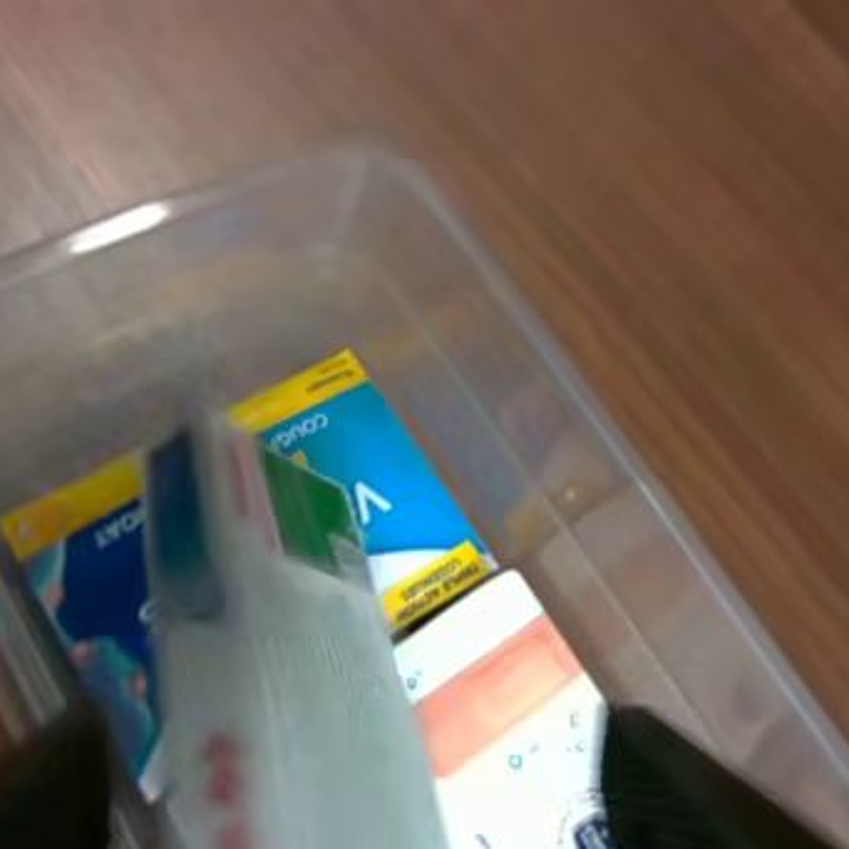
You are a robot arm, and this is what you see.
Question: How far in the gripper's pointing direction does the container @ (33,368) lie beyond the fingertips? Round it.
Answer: Measured along the approach axis, the fingertips are short of the container @ (33,368) by 0.17 metres.

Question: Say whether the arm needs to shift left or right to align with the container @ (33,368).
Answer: To bring the tool in line with the container @ (33,368), nudge it left.

